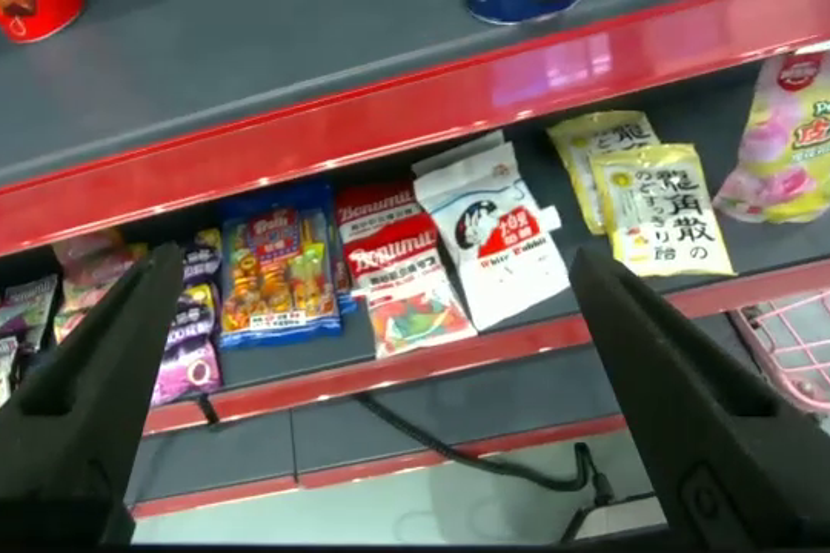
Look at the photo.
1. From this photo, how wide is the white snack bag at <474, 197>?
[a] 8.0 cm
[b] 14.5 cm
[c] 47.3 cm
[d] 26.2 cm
b
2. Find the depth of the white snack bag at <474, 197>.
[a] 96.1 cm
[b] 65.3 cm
b
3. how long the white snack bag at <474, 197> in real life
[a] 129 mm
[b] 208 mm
b
